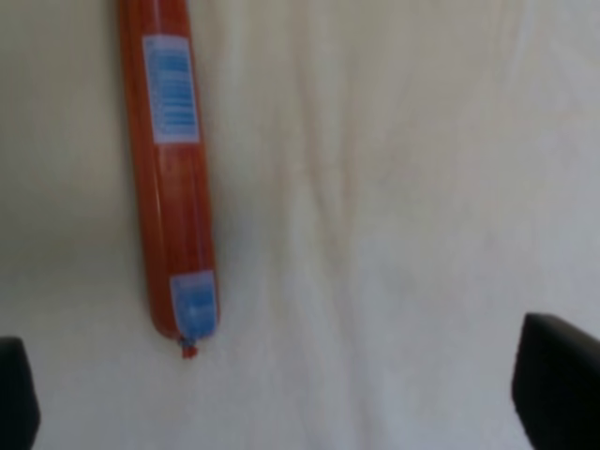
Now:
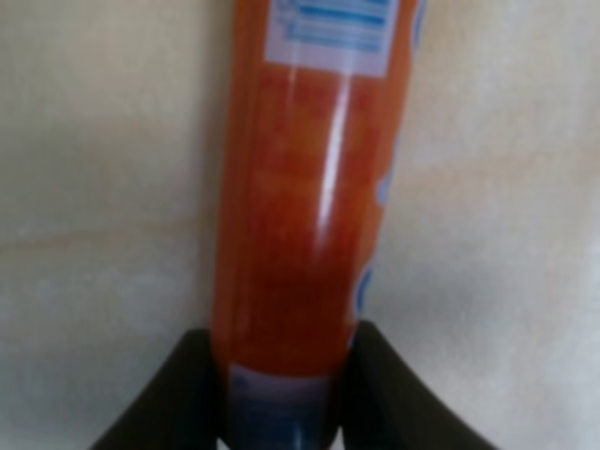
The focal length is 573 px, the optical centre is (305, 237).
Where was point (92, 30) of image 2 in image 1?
[52, 156]
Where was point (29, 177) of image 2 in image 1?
[26, 220]
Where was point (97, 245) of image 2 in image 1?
[57, 247]
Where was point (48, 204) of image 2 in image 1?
[34, 231]
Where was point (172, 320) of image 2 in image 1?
[93, 280]
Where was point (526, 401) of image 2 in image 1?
[270, 306]
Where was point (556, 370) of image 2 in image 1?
[281, 288]
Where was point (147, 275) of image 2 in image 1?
[80, 259]
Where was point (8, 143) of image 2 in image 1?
[18, 206]
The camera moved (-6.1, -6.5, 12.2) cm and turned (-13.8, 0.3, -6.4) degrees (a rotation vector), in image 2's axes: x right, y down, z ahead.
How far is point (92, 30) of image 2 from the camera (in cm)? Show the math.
In image 1: (52, 156)
Lens distortion: small
With the camera's turn undone = (52, 156) rotated by (13.8, -0.3, 6.4) degrees = (49, -24)
Shift in y = -24 − 30 = -54 px
Pixels from centre = -24 − 237 = -261 px
Depth = (focal length × move down − pixels from centre × move ahead) ÷ shift = (573 × (-6.5) − (-261) × 12.2) ÷ (-54) = (-3724.5 − (-3184.2)) ÷ (-54) = -540.3 ÷ (-54) = 10.0 cm
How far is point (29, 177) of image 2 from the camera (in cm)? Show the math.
In image 1: (26, 220)
Lens distortion: small
With the camera's turn undone = (26, 220) rotated by (13.8, -0.3, 6.4) degrees = (22, 45)
Shift in y = 45 − 177 = -132 px
Pixels from centre = 45 − 237 = -192 px
Depth = (focal length × move down − pixels from centre × move ahead) ÷ shift = (573 × (-6.5) − (-192) × 12.2) ÷ (-132) = (-3724.5 − (-2342.4)) ÷ (-132) = -1382.1 ÷ (-132) = 10.5 cm
